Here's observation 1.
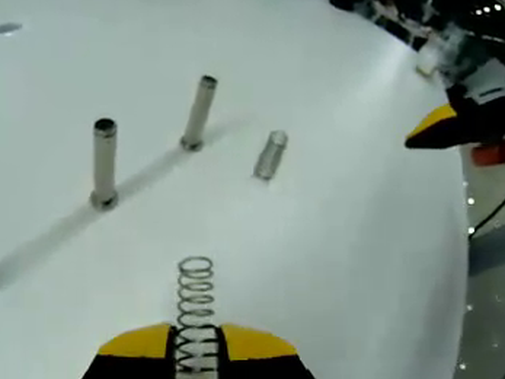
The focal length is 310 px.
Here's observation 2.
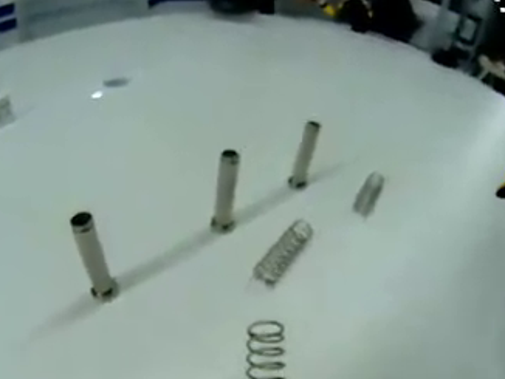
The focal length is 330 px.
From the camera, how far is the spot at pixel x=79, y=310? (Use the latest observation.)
0.159m
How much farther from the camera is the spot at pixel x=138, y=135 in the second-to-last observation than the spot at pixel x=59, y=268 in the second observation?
0.038m
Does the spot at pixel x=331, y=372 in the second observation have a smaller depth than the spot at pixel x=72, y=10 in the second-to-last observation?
yes
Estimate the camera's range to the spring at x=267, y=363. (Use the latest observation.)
0.152m
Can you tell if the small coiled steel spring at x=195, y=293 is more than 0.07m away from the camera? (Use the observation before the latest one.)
yes
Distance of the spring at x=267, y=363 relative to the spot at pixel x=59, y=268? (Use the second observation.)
0.140m
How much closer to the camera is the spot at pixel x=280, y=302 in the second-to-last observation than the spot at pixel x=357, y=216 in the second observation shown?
0.088m
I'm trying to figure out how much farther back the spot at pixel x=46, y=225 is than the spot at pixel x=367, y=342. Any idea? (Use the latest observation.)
0.037m
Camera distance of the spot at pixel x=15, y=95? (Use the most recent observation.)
0.392m
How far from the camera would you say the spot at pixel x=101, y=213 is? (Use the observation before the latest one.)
0.162m
